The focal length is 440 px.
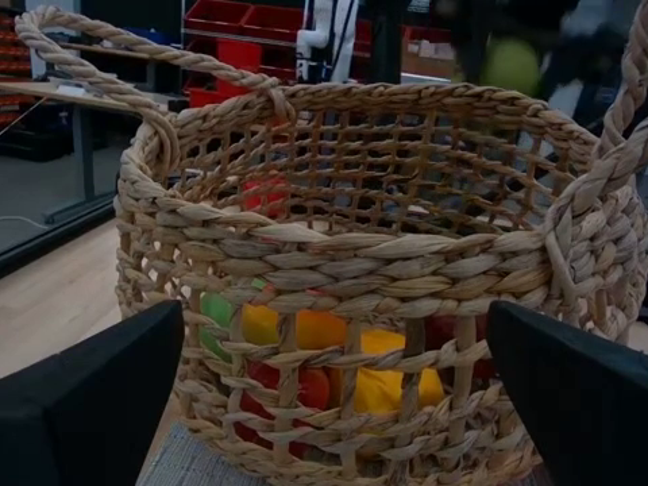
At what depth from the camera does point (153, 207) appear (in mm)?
159

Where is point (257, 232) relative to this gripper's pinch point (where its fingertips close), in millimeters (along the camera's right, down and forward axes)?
(-27, -23, 34)

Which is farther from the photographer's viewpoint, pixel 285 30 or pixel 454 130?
pixel 285 30

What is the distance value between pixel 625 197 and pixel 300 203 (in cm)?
25.6

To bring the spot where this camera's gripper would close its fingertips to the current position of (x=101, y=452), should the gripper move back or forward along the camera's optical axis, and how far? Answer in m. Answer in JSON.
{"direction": "back", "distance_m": 0.041}

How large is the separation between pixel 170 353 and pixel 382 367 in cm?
8.5

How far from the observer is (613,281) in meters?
0.179

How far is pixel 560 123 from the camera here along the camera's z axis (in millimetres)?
293

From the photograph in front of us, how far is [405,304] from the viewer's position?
147mm

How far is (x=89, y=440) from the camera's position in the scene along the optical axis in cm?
6.5

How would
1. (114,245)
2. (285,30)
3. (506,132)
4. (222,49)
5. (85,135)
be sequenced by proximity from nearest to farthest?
(506,132), (114,245), (222,49), (85,135), (285,30)

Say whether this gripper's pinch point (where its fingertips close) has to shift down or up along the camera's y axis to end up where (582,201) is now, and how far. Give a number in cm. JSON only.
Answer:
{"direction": "up", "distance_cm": 3.3}

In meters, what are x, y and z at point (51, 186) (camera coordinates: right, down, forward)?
(-2.271, -0.468, 3.519)

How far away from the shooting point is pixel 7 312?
38.7 cm

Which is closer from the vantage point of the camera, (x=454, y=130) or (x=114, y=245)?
(x=454, y=130)

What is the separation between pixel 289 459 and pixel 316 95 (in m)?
0.271

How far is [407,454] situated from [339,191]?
261 mm

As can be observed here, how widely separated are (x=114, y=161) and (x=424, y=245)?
177.61 inches

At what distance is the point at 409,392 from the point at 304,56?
2616mm

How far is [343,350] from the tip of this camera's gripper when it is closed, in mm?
52

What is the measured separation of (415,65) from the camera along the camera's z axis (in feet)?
8.849

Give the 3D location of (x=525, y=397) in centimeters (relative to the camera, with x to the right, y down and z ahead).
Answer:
(4.3, 3.3, 9.4)

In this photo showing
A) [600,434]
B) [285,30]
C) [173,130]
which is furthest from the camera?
[285,30]

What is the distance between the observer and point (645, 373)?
0.071 m

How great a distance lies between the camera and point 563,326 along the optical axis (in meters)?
0.092

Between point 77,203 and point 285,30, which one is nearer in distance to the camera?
point 77,203

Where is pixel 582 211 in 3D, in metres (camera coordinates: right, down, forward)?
(0.084, -0.010, 0.146)
